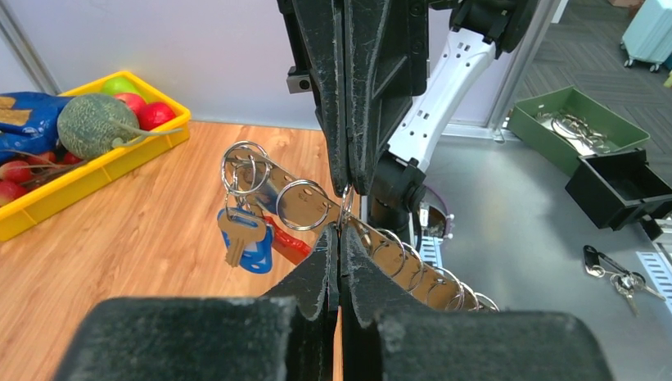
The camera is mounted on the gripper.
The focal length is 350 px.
Operator: Which one is less deep in the scene, the surface at (193,196) or the surface at (114,256)?
Robot: surface at (114,256)
Operator: What's the additional depth of the surface at (452,229) compared with the surface at (553,330)? Use meters. Digits only.
Robot: 0.570
Operator: Determine the distance from the surface at (553,330) to the surface at (650,59). Use meters. Digits only.
Robot: 3.859
Operator: I need the actual distance from the surface at (388,300) to the surface at (114,256), not the on-screen one. Use meters. Digits only.
Robot: 0.587
